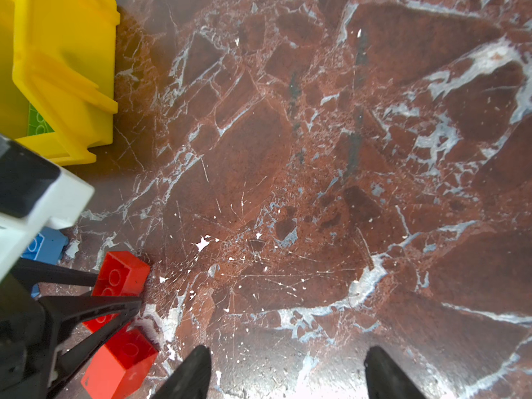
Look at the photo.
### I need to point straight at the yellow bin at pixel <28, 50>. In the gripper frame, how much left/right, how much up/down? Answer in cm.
18.4 cm left; 11.0 cm up

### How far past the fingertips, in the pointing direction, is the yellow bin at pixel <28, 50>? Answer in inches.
5.5 in

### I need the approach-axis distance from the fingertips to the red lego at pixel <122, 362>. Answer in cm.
5.7 cm

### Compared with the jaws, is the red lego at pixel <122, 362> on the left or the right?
left

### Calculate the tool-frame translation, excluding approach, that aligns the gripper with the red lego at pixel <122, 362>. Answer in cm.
12.6 cm left; 8.9 cm down

